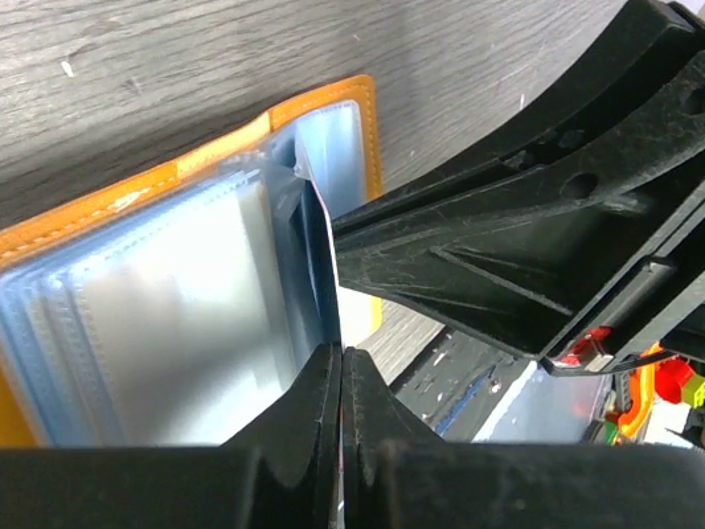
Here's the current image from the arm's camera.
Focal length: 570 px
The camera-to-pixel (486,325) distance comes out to 189 mm.
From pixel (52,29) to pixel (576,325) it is 162 mm.
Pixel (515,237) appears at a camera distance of 171 mm.
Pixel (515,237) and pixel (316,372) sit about 82 mm from each other.
